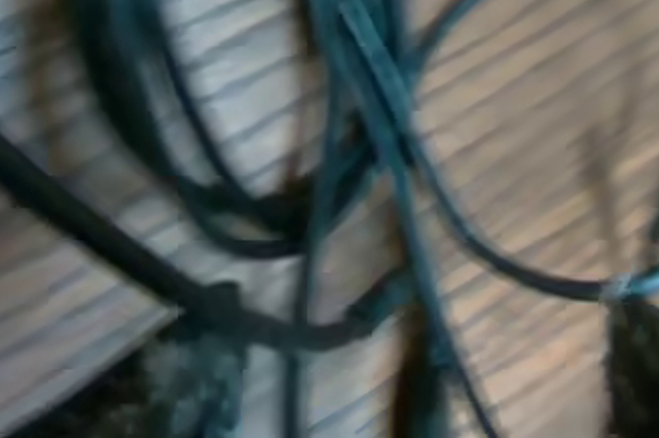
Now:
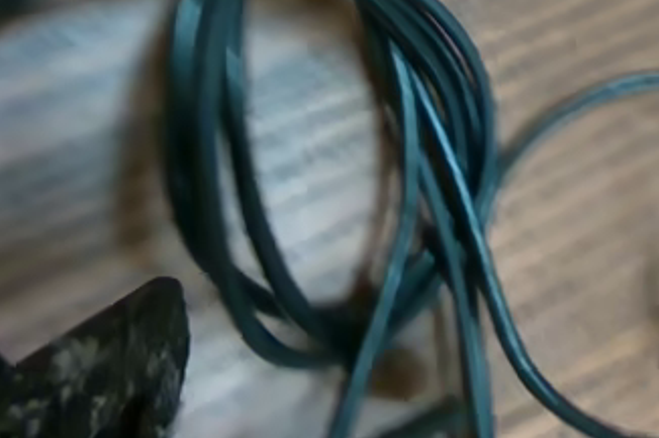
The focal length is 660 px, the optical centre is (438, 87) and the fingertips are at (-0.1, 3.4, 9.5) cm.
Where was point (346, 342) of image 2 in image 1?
[285, 231]
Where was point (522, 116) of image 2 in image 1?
out of view
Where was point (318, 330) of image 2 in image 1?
[264, 221]
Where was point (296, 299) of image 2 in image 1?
[238, 195]
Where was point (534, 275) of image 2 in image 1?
[465, 156]
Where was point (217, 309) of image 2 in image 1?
[167, 205]
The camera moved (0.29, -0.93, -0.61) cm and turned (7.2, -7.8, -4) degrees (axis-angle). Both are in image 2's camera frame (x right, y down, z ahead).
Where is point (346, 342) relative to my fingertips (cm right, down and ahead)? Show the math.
In image 1: (285, 231)
Lens distortion: small
Without the rotation = (285, 231) rotated by (-7.2, 7.8, 4) degrees = (361, 308)
Shift in y = 308 - 342 = -34 px
Pixels from centre = 308 - 87 = 221 px
Depth = (focal length · move down - pixels from centre · move ahead) / shift = (660 · (-0.93) - 221 · (-0.61)) / (-34) = (-613.8 - (-134.81)) / (-34) = -478.99 / (-34) = 14.1 cm
Right of the camera = (x - centre x) · depth / focal length = (346 - 438) · 14.1 / 660 = -2.0 cm
Down from the camera = (y - centre y) · depth / focal length = (342 - 87) · 14.1 / 660 = 5.4 cm
From the fingertips = (right, down, depth) - fingertips = (-2.0, 5.4, 14.1) - (-0.1, 3.4, 9.5) = (-1.9, 2.0, 4.6) cm
Between the fingers? no
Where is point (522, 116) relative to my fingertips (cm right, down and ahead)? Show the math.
In image 1: out of view, so can't triangulate
Estimated depth ≈ 18.6 cm
Right of the camera = (x - centre x) · depth / focal length = (522 - 438) · 18.6 / 660 = 2.4 cm
Down from the camera = (y - centre y) · depth / focal length = (116 - 87) · 18.6 / 660 = 0.8 cm
From the fingertips = (right, down, depth) - fingertips = (2.4, 0.8, 18.6) - (-0.1, 3.4, 9.5) = (2.5, -2.6, 9.1) cm
Between the fingers? no
